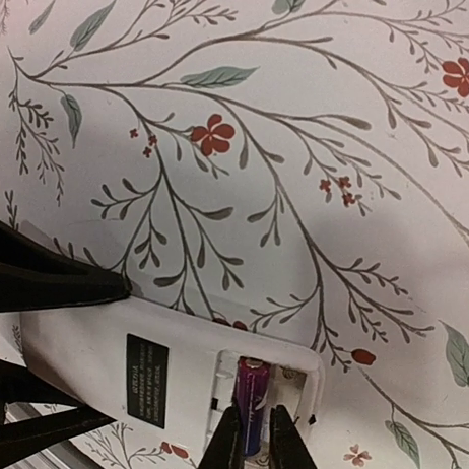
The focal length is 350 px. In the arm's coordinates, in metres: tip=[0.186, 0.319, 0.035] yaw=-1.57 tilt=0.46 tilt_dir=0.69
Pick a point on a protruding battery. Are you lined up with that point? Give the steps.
Protruding battery: at (252, 383)
Where the gripper would land: (266, 397)
Offset right in the image ≈ -0.004 m
Offset up in the image ≈ 0.006 m
Image right, in the arm's axes = (cos(yaw), sin(yaw)) = (cos(-1.57), sin(-1.57)) = (0.001, -1.000)
Image up, in the arm's axes = (-sin(yaw), cos(yaw)) = (1.000, 0.001)
Move = offset right × image right + offset up × image up = -0.004 × (0.001, -1.000) + 0.006 × (1.000, 0.001) = (0.006, 0.004) m
Goal = tip + move = (0.186, 0.319) + (0.006, 0.004) = (0.192, 0.323) m
Distance to move = √(0.006² + 0.004²) = 0.007 m
Lined up (within 0.02 m)? 0.007 < 0.02, so yes
